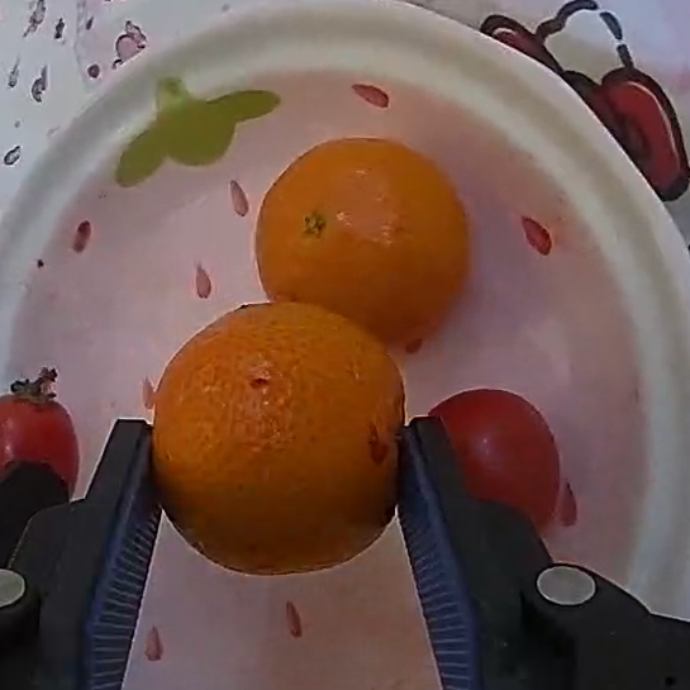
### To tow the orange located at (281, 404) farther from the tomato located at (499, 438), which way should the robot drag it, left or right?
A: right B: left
B

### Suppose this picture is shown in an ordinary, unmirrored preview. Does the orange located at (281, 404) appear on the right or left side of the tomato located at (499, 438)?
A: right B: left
B

